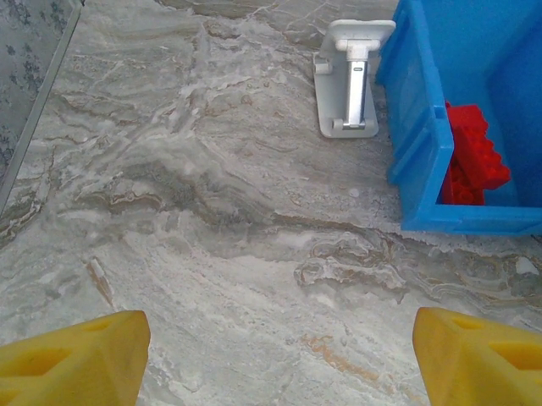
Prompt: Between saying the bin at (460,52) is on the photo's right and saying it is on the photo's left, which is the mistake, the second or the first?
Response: The second.

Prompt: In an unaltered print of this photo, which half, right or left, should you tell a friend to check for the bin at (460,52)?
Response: Right.

